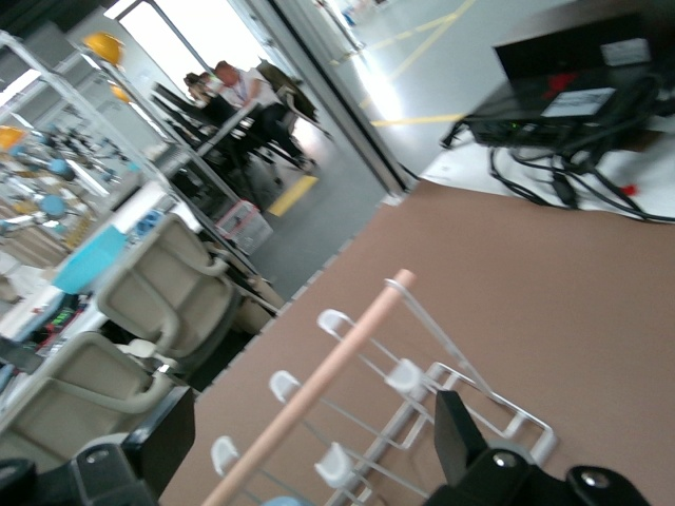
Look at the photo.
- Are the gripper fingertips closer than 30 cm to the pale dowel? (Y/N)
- Y
